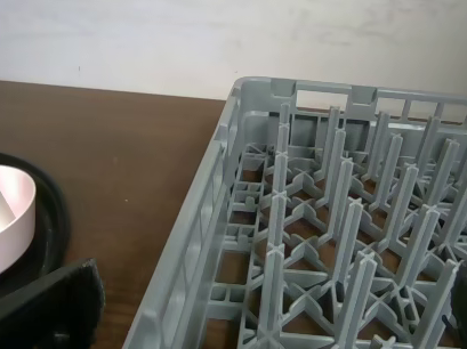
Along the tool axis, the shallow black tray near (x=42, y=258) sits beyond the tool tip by 16.1 cm.
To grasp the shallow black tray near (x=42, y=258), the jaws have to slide left.
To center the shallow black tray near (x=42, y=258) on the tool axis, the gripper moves 19.3 cm to the left and 14.1 cm down.
